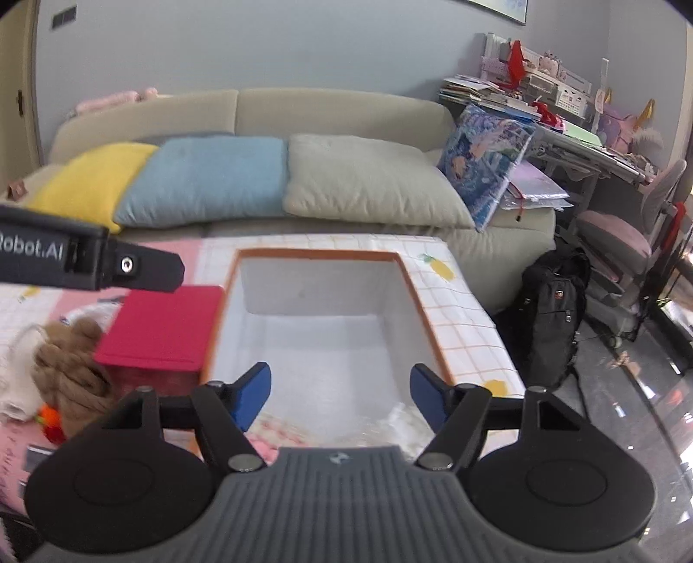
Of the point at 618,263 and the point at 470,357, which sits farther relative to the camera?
the point at 618,263

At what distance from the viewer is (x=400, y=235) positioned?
741 mm

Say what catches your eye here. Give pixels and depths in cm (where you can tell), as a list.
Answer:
- black backpack (554, 312): 75.4 cm
- red flat lid (164, 320): 28.1 cm
- brown rope toy (73, 372)

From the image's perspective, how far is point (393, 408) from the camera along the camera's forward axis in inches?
14.31

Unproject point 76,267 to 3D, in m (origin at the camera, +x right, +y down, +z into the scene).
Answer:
(-0.073, -0.007, 0.066)

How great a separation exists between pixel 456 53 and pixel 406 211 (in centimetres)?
120.4

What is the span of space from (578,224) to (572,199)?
0.659 meters

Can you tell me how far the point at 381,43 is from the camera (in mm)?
1158

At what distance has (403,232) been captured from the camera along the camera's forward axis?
73.7 centimetres

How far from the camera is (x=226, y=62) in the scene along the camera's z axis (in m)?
1.101

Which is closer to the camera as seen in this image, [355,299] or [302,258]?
[302,258]

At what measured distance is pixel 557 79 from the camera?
1.098 m

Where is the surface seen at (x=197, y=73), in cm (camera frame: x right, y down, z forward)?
(-65.3, -98.0, 110.0)

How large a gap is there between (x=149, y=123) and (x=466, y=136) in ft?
4.003

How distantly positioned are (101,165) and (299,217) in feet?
1.984

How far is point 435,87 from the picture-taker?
1322 mm

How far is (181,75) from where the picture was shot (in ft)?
3.568
